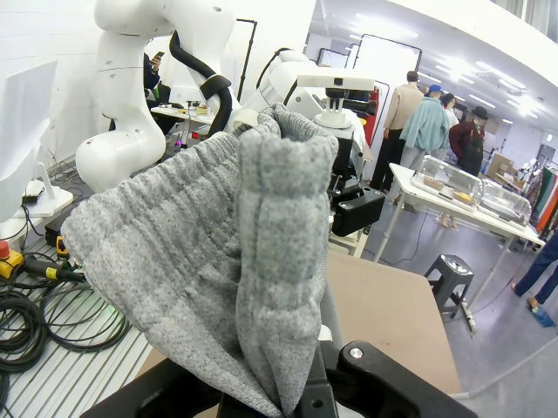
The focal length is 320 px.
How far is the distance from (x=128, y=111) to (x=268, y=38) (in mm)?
3416

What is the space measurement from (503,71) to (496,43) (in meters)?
1.322

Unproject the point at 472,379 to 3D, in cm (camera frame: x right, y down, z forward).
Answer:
(122.2, 102.1, 154.1)

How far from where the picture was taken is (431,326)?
2.166ft

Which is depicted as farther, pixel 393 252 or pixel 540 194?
pixel 540 194

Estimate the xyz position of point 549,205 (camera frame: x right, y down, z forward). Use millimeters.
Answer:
(3978, -176, 3396)

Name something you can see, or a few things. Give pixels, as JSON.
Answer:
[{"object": "gathered waistband", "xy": [219, 262]}]

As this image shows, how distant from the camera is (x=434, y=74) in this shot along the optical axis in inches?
203.63

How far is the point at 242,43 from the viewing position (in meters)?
2.277

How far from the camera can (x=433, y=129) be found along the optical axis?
3377 mm

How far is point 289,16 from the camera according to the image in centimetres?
335.1

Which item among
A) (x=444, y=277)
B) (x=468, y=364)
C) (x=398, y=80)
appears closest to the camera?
(x=468, y=364)

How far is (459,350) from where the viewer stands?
177.4 cm

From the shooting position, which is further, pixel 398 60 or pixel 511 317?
pixel 398 60

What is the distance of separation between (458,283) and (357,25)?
4.784m

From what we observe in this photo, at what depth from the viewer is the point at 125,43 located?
21.92 inches

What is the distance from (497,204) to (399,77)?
2844mm

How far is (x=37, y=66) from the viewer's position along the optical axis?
61.3 centimetres
